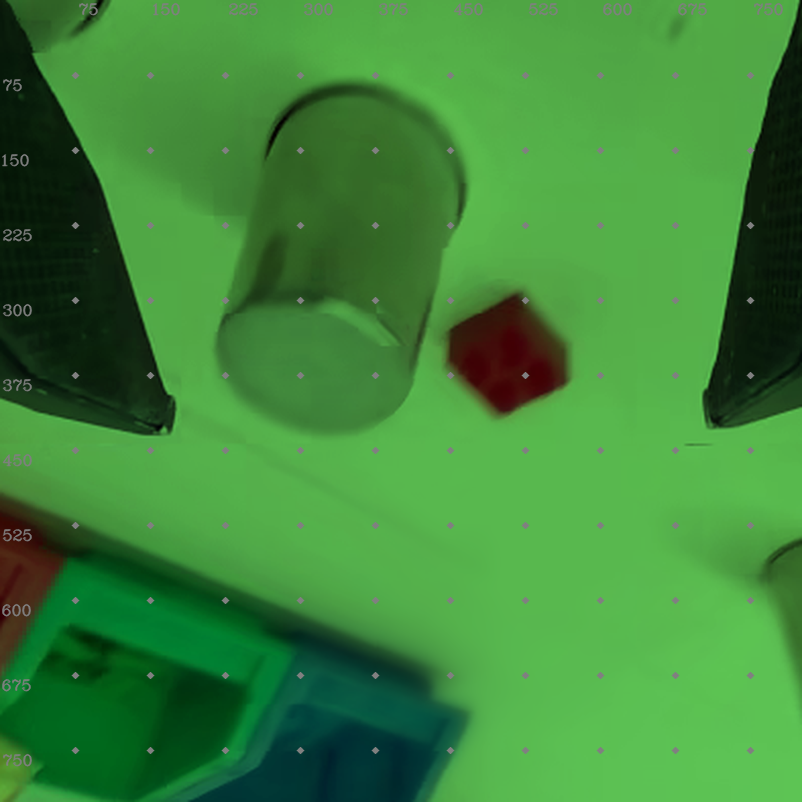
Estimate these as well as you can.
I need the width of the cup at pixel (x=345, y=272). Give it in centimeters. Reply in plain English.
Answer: Edge to edge, the cup at pixel (x=345, y=272) spans 4.9 cm.
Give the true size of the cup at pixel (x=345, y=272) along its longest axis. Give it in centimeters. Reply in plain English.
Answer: The longest visible dimension of the cup at pixel (x=345, y=272) is 9.5 cm.
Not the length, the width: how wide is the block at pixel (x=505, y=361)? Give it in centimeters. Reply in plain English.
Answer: The true width of the block at pixel (x=505, y=361) is 3.6 cm.
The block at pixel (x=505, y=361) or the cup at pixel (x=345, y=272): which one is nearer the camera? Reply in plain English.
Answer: Comparing the block at pixel (x=505, y=361) with the cup at pixel (x=345, y=272), the nearer to the camera is the cup.
